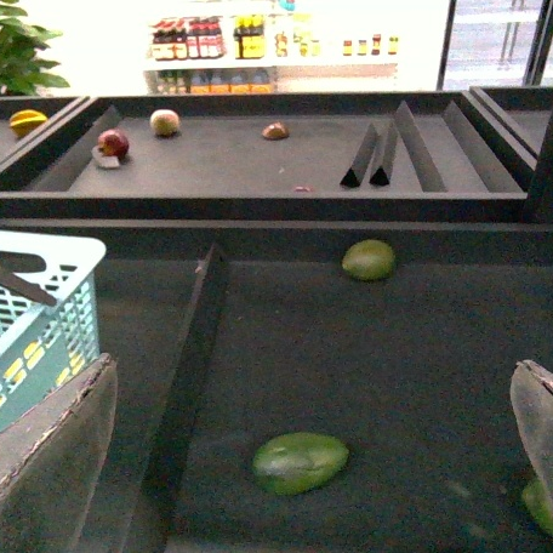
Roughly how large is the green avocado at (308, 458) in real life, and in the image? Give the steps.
Real span ≈ 10.0 cm
Edge pixels: (257, 476), (346, 446)
Apparent span = √((346 - 257)² + (476 - 446)²) = 94 px
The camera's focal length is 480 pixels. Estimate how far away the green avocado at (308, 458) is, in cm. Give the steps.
Distance from the camera = focal length × real span / apparent span = 480 × 10.0 / 94 = 51.1 cm
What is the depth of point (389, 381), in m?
0.633
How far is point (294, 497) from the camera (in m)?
0.500
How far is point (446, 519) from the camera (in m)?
0.475
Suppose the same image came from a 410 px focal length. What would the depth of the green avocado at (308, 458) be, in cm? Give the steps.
Distance from the camera = focal length × real span / apparent span = 410 × 10.0 / 94 = 43.6 cm
